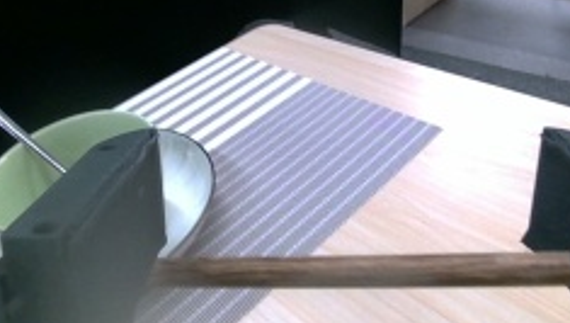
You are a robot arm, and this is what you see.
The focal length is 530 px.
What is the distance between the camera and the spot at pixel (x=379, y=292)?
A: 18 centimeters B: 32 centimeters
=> B
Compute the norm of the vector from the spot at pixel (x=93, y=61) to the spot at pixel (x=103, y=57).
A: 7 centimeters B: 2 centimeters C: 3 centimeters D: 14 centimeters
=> C
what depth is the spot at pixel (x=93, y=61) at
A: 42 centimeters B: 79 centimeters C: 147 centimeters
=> C
